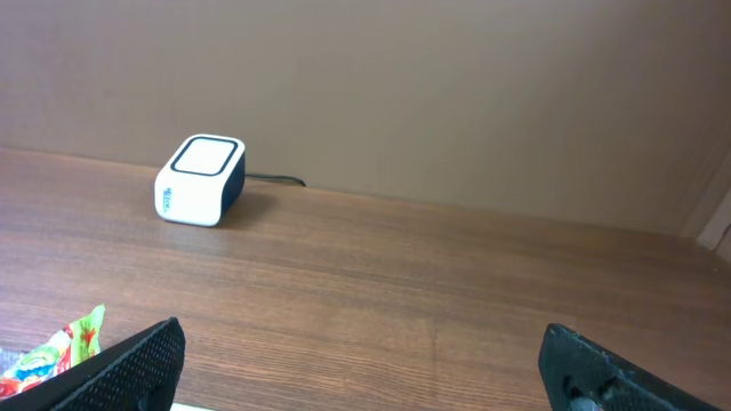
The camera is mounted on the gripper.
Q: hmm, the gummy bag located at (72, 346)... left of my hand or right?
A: Left
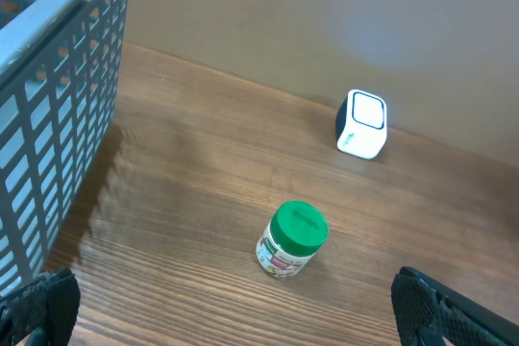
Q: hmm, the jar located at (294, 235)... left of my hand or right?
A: Right
